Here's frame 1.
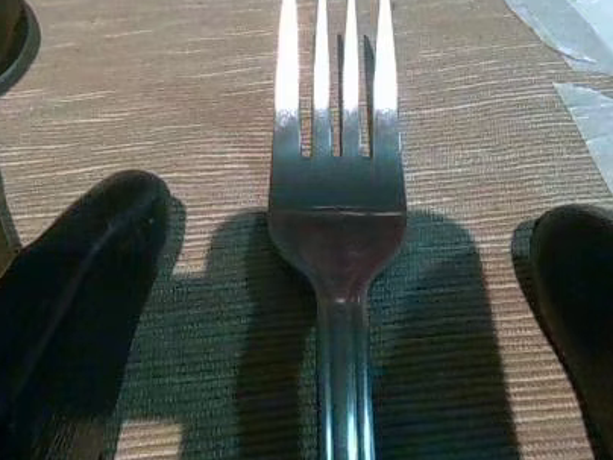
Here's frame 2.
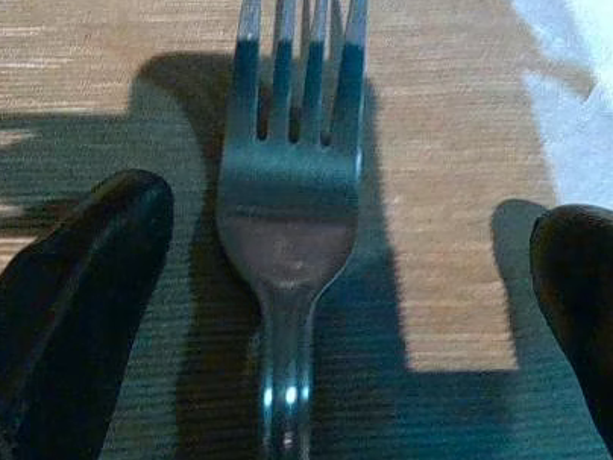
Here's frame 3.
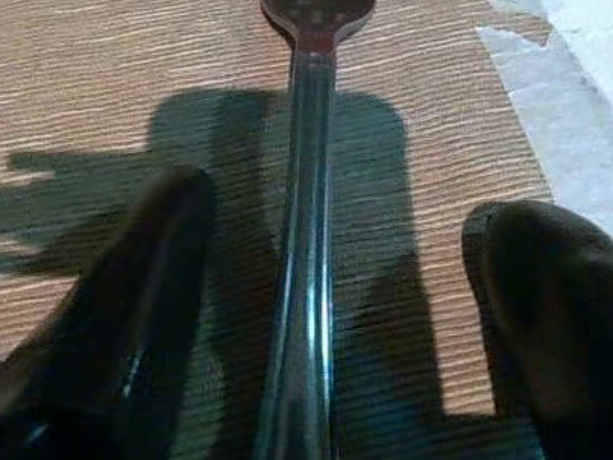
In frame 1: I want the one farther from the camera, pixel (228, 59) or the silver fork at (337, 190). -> pixel (228, 59)
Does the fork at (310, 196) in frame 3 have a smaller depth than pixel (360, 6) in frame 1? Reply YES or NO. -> YES
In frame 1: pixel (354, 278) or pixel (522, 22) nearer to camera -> pixel (354, 278)
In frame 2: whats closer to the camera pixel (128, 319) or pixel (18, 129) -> pixel (128, 319)
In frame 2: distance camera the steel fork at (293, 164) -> 11.5 cm
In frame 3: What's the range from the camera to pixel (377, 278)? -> 10.8 cm
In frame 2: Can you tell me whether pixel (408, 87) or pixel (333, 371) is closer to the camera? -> pixel (333, 371)
